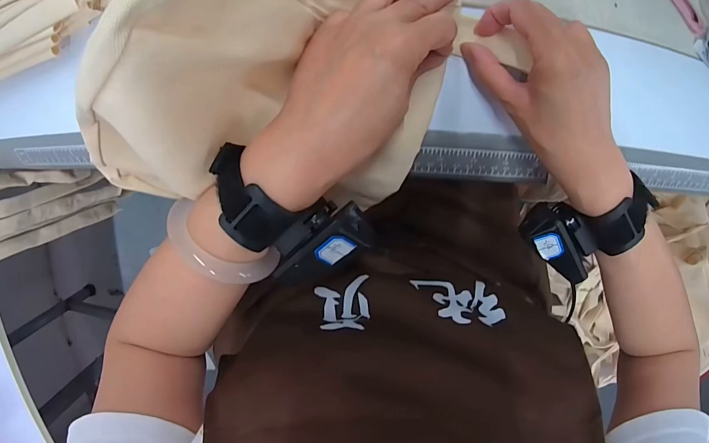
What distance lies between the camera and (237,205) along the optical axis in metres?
0.203

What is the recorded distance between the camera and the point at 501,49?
0.753 ft

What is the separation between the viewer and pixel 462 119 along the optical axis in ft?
0.837

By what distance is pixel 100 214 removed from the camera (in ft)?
1.881

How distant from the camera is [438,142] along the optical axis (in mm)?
265

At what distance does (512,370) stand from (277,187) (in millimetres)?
171

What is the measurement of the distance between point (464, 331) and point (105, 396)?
25.3cm

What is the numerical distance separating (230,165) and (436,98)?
145 millimetres

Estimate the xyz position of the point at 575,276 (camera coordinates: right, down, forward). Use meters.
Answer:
(0.171, 0.045, 0.261)

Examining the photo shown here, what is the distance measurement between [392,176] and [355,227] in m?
0.061

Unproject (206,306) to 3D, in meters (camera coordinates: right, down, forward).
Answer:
(-0.096, 0.057, 0.236)

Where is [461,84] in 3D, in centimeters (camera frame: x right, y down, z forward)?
(7.6, -9.5, 25.0)

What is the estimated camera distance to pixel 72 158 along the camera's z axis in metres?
0.296

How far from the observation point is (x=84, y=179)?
0.498 m

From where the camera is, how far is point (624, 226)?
20.8cm

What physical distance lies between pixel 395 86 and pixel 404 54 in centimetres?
1.8

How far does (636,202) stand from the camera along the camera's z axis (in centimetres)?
20.5
